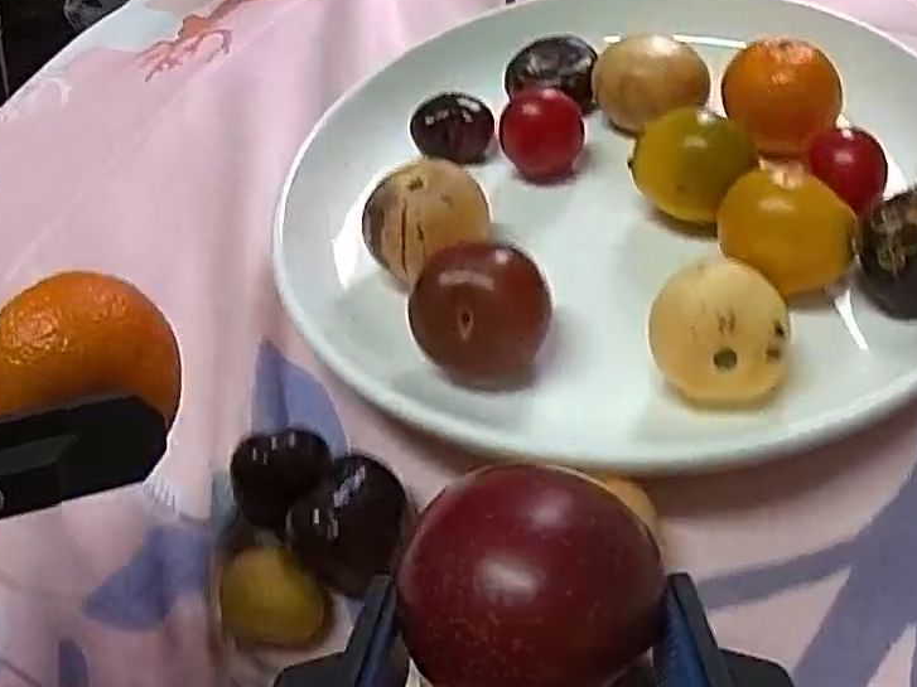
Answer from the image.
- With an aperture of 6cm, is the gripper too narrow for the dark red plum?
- Nope.
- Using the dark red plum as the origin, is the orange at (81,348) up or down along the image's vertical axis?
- Up.
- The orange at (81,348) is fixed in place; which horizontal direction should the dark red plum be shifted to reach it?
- Left.
